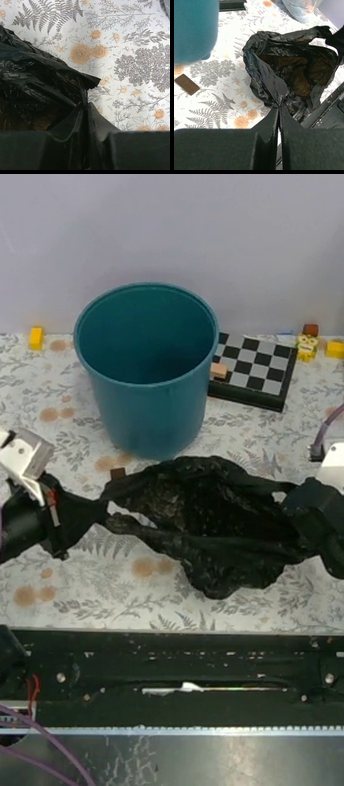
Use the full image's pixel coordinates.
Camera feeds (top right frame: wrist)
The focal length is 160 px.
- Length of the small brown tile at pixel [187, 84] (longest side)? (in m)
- 0.064 metres or so.
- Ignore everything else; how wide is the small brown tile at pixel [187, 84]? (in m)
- Approximately 0.031 metres.
